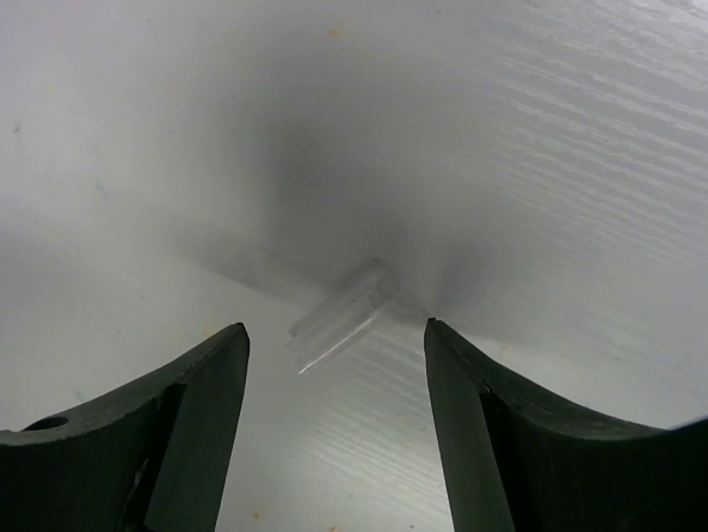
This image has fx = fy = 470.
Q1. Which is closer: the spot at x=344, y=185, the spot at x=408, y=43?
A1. the spot at x=408, y=43

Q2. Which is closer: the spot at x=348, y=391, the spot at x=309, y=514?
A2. the spot at x=348, y=391

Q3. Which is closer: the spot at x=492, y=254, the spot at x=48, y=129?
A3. the spot at x=492, y=254

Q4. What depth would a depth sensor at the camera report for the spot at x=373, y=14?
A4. 0.123 m

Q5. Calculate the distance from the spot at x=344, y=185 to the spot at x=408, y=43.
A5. 0.043 m

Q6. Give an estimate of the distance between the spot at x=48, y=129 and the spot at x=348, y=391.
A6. 0.141 m

